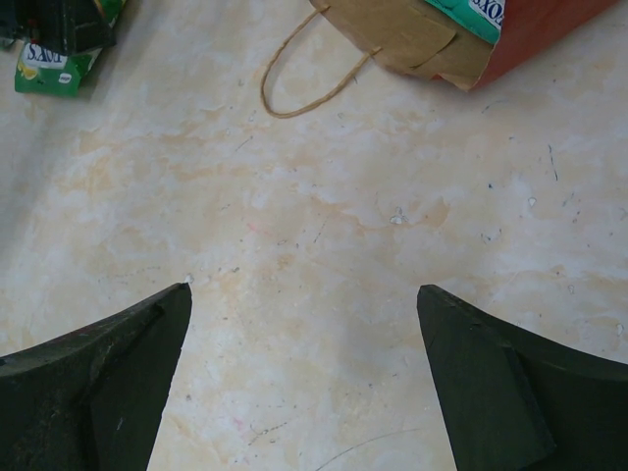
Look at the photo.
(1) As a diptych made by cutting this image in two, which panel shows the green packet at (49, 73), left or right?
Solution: Left
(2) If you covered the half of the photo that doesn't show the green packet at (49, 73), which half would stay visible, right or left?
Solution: Left
